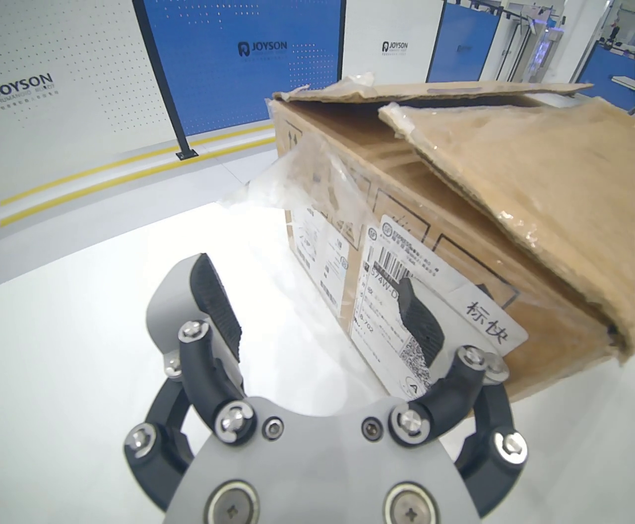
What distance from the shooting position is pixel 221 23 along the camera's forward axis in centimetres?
143.5

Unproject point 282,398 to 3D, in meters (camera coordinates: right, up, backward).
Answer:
(-0.034, -0.112, -0.192)

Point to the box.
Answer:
(446, 209)

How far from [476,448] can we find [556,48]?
24.328 feet

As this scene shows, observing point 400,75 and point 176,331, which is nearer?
point 176,331

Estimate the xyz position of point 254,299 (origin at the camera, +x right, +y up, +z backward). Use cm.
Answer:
(-7.4, -4.0, -25.3)

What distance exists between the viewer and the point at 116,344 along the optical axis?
0.217 metres

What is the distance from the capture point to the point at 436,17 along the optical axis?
7.489ft

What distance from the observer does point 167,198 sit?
1444mm

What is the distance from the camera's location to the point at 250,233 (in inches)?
12.64

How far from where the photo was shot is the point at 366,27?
1.971 metres

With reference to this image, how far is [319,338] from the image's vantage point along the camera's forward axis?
22.6cm

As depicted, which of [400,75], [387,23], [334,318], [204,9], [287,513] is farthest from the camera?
[400,75]

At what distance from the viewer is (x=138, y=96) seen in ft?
4.744

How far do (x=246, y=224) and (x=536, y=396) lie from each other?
0.369 m

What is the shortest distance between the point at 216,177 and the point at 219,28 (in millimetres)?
961

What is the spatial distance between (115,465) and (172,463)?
0.170 meters

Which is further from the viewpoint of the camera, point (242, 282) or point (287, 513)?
point (242, 282)
